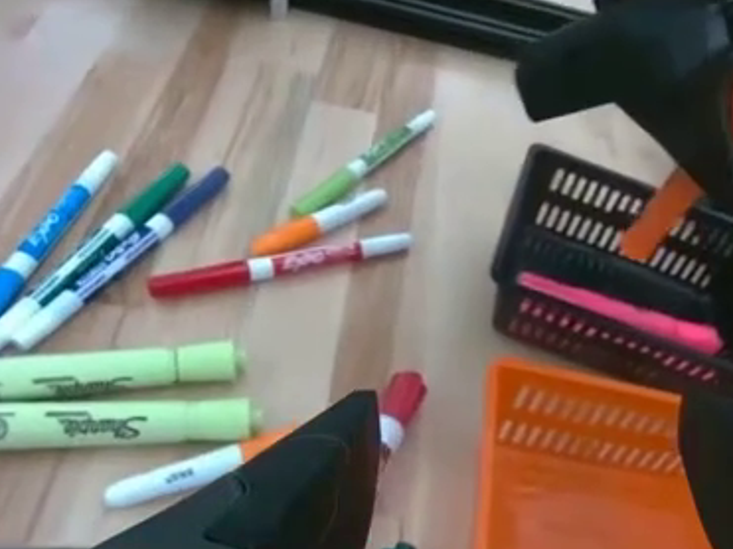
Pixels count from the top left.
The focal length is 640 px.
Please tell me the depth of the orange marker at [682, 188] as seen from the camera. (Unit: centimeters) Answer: I'd estimate 28.7 cm.
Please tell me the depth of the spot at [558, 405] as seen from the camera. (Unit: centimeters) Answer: I'd estimate 26.6 cm.
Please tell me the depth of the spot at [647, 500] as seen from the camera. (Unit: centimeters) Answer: I'd estimate 28.2 cm.
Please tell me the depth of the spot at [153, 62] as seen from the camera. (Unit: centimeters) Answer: I'd estimate 43.6 cm.
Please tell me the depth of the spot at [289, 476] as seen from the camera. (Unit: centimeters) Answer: I'd estimate 7.5 cm.
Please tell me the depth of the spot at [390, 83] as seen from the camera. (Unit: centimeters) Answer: I'd estimate 46.1 cm.
